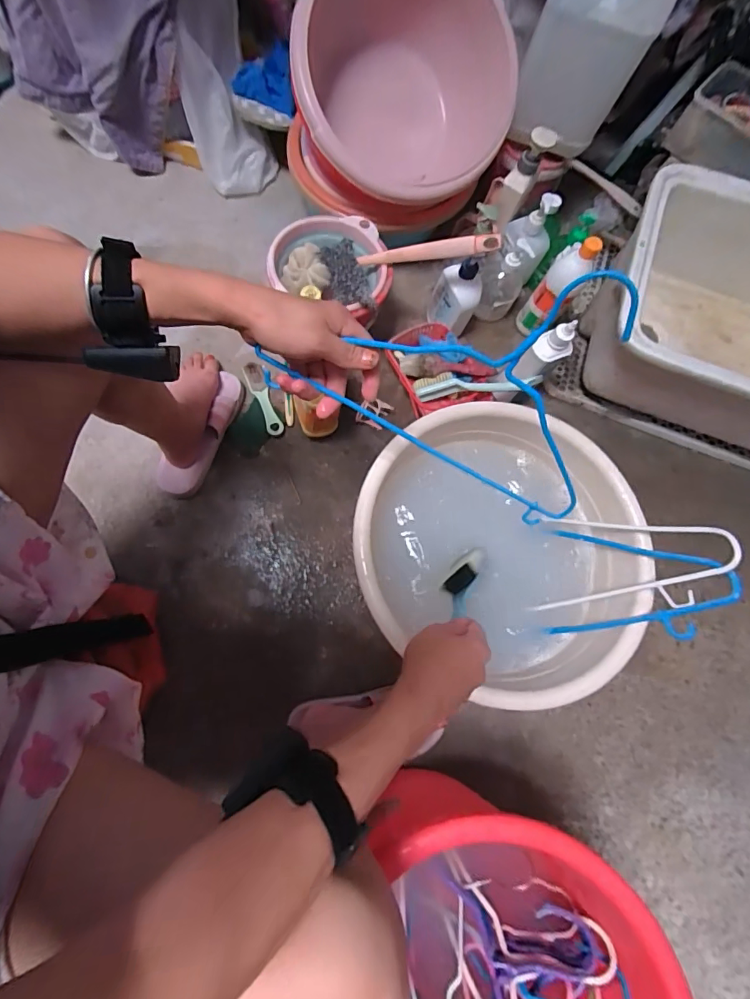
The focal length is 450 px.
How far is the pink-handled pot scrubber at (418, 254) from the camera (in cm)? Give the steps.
Edge pixels: (321, 257), (500, 247)
True size across the view ≈ 28.4 cm
Size in pixels = √((500 - 321)² + (257 - 247)²) = 179 px
Depth = focal length × true size / size in pixels = 450 × 28.4 / 179 = 71.4 cm
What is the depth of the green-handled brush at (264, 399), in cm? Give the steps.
Edge pixels: (248, 362), (279, 437)
True size across the view ≈ 14.8 cm
Size in pixels = √((279 - 248)² + (437 - 362)²) = 81 px
Depth = focal length × true size / size in pixels = 450 × 14.8 / 81 = 82.2 cm
